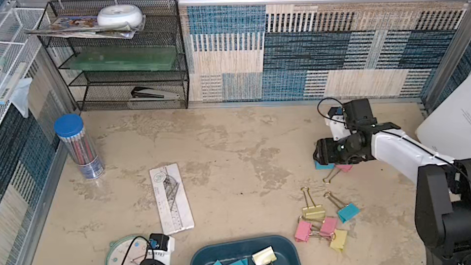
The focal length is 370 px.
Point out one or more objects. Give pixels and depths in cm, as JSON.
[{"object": "packaged ruler card", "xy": [176, 215], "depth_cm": 97.2}, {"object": "green round alarm clock", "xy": [123, 252], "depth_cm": 89.2}, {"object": "blue-lid pencil tube", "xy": [70, 128], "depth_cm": 91.5}, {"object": "green tray on shelf", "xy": [153, 57], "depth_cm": 107.9}, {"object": "black wire shelf rack", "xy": [107, 52], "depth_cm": 106.6}]
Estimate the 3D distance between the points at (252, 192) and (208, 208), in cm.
12.6
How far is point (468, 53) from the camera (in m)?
1.068
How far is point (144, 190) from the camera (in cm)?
103.1
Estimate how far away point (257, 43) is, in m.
1.101
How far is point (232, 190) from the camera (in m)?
1.028
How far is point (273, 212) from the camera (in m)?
0.988
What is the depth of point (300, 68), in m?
1.174
